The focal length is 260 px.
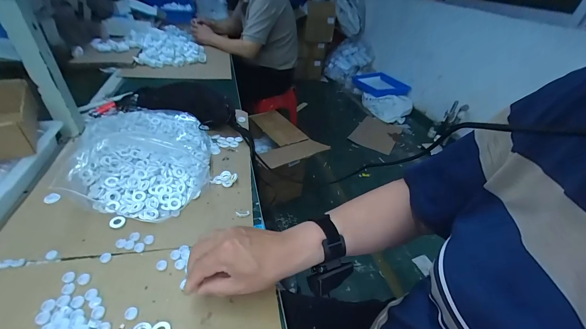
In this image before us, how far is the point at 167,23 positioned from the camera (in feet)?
5.138

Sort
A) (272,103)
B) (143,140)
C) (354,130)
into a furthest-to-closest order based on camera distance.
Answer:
(354,130)
(272,103)
(143,140)

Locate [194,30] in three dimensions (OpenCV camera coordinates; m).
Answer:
(-0.521, -0.712, 1.373)

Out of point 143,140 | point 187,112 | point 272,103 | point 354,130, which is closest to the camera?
point 143,140

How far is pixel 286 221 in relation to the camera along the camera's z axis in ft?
4.598

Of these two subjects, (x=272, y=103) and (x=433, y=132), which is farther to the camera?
(x=433, y=132)

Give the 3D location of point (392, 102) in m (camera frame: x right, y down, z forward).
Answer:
(0.908, -0.570, 2.362)

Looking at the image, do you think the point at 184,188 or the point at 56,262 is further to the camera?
the point at 184,188

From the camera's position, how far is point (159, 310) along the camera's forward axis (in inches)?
13.71

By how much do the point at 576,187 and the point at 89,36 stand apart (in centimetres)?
151.6

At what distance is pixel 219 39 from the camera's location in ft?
4.500

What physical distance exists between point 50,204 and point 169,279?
0.288m

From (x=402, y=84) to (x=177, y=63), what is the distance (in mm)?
2110

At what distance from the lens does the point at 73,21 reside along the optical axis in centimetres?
104.1

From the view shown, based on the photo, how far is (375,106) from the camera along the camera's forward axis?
2449 millimetres

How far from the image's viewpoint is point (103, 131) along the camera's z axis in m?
0.591

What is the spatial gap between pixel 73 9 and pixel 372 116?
2080mm

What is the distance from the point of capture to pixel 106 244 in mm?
415

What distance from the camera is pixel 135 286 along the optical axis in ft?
1.212

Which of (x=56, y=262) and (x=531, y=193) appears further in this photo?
(x=56, y=262)

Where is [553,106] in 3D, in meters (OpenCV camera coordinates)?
(0.234, -0.052, 0.233)

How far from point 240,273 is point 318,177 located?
1.405m

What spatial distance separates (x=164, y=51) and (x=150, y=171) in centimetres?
77.6
